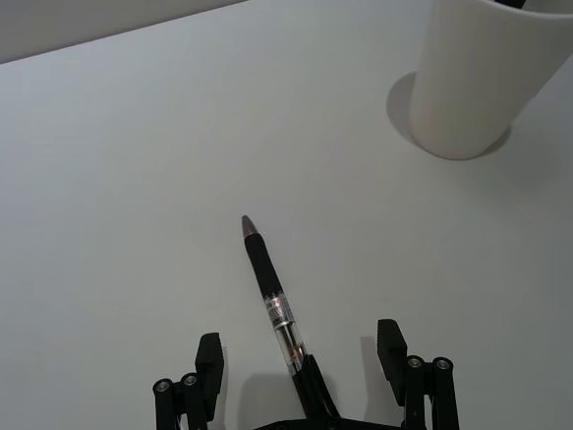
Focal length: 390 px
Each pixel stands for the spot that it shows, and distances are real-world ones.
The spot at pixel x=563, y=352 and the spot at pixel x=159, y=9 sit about 16.2 inches from each other.
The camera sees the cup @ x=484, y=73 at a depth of 8.6 inches.
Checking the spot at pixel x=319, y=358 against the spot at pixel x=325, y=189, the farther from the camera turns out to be the spot at pixel x=325, y=189.
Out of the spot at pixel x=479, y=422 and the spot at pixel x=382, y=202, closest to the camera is the spot at pixel x=479, y=422.
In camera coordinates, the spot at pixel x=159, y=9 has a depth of 13.9 inches.
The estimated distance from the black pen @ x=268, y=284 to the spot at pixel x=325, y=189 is 3.5 inches.
